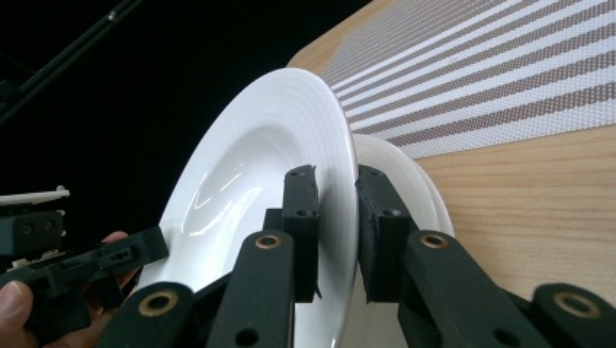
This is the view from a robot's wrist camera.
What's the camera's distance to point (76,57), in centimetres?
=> 95.6 centimetres
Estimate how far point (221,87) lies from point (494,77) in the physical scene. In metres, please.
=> 1.236 metres
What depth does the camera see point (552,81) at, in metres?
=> 0.166 metres
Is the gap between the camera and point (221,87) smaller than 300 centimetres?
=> Yes
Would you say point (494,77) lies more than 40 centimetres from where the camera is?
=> No
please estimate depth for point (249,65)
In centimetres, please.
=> 136.1 centimetres
